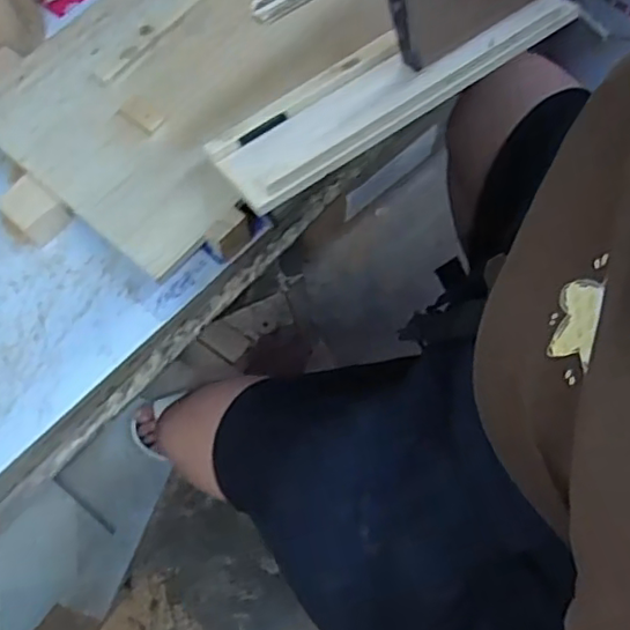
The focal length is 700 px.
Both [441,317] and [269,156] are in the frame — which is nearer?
[269,156]

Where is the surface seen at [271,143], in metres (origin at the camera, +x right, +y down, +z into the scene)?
(-0.027, -0.105, 0.430)

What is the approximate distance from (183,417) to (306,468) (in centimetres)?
16.6

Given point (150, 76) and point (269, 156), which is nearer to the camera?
point (269, 156)

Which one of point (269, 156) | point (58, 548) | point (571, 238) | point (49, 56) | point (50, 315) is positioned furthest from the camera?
point (58, 548)

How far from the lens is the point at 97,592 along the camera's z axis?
95.4 cm

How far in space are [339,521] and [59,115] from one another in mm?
355

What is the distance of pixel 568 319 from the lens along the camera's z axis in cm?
27.2

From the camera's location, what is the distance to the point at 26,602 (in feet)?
3.07

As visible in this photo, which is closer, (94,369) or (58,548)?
(94,369)

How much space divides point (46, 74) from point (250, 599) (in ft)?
2.62

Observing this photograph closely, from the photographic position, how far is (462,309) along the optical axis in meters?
0.49

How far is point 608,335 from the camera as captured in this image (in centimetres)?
22.8

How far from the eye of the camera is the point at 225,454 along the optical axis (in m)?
0.55

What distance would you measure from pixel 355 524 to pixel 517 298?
0.847 ft

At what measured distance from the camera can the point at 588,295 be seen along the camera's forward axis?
26.8cm

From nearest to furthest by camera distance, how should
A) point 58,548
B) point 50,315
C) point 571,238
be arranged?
point 571,238 < point 50,315 < point 58,548

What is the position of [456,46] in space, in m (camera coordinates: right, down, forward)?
(0.088, -0.168, 0.442)

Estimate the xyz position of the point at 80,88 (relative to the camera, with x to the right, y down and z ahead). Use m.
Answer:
(-0.171, -0.165, 0.507)

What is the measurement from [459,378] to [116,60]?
337 mm

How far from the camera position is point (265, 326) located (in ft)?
3.84

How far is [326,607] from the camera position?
503mm

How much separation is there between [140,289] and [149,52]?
180 mm
